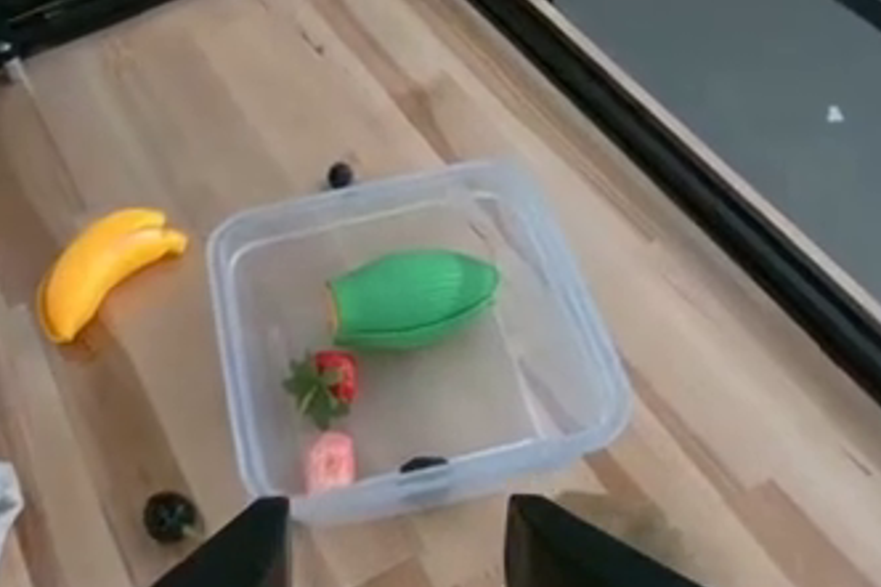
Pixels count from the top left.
- How far to go forward till I'm level with the strawberry at (319, 383) in millimeters? A rough figure will do.
- 302mm
- How far must I translate sideways so my jaws align with the strawberry at (319, 383) in millimeters? A rough figure will do.
- left 15mm
- I need to know whether the dark berry at (171, 513) is less than 700mm from the hand's fingertips. Write 1 for yes and 0 for no.
- 1
